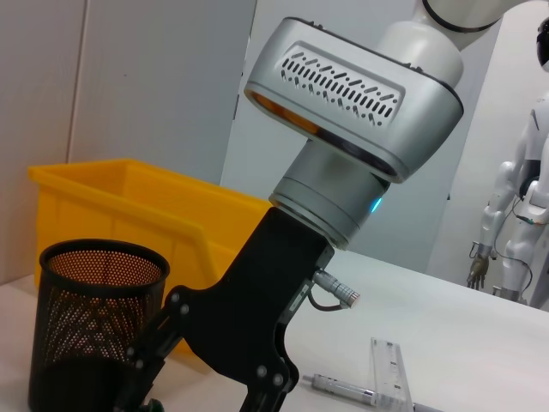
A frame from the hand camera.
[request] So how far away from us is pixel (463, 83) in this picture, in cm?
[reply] 87.1 centimetres
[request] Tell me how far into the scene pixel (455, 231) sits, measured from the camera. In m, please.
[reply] 2.552 metres
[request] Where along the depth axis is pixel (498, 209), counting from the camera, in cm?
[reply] 221.5 centimetres
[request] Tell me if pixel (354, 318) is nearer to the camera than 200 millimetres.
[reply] no
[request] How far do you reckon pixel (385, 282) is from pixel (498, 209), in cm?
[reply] 168.1 centimetres
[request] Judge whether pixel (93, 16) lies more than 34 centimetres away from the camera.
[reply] yes
